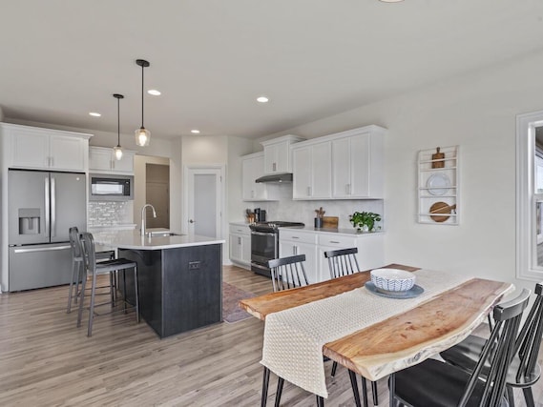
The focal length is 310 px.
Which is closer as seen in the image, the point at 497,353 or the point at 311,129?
the point at 497,353

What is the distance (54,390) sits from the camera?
2.14m

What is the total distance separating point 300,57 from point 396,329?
8.43 ft

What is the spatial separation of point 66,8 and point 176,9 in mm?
778

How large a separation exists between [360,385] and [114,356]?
1.98 m

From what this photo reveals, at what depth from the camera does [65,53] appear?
290 centimetres

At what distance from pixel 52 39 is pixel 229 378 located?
310 centimetres

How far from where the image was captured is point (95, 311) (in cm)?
366

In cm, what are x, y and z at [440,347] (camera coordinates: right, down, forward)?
(66, 56, 117)

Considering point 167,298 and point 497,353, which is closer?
point 497,353

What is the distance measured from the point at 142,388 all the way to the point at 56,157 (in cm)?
412

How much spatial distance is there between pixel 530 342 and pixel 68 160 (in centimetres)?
580

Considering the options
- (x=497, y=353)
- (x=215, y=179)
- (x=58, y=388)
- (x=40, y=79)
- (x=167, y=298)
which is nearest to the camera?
(x=497, y=353)

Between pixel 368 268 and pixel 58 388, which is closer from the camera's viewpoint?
pixel 58 388

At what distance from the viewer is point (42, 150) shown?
15.5 feet

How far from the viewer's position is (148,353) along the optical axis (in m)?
2.64

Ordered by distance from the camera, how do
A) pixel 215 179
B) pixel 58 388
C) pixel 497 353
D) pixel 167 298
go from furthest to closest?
pixel 215 179 → pixel 167 298 → pixel 58 388 → pixel 497 353

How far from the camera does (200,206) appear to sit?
6347 millimetres

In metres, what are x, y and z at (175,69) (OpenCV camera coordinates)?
(-0.99, -1.39, 3.20)

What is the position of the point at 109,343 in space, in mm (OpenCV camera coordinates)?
(-1454, 1261, 2814)

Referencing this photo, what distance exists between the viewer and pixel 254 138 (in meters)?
6.59

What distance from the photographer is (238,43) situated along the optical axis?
2690 millimetres

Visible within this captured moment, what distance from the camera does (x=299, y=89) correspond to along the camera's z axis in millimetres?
3759
